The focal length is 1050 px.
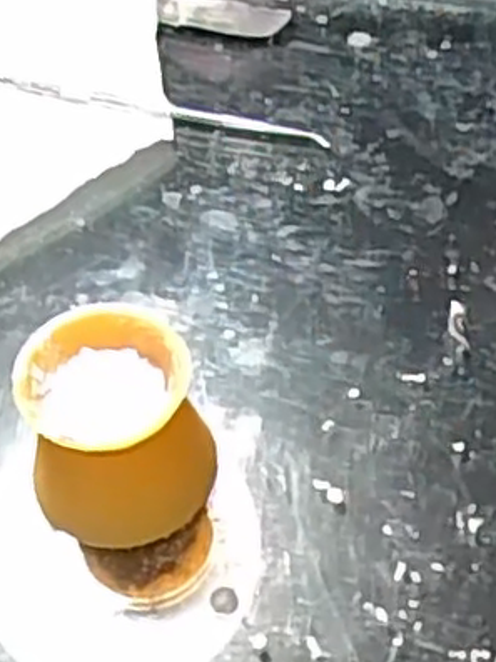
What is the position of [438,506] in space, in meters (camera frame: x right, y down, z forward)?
(0.053, 0.048, 0.288)

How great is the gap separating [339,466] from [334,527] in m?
0.020

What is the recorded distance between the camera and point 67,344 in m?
0.276

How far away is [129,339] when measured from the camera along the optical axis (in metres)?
0.279

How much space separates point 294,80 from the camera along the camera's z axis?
0.404m

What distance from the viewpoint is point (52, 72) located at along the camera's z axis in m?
0.400

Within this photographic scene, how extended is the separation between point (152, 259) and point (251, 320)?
0.042 m

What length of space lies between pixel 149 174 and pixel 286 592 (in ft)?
0.542

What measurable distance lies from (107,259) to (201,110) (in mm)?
74

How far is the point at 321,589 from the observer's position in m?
0.273

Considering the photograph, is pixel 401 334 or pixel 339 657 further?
pixel 401 334

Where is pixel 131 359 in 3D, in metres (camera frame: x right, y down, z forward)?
(-0.031, 0.008, 0.279)

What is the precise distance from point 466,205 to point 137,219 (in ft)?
0.367

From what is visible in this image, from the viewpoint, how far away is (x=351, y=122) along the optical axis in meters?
0.386

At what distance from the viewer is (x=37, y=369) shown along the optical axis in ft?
0.887

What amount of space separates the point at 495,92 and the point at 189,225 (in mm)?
129

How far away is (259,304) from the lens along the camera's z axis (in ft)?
1.098

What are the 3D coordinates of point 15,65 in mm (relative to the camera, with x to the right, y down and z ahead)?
(-88, -100, 402)

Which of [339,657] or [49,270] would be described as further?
[49,270]

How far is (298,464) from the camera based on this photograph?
297 millimetres
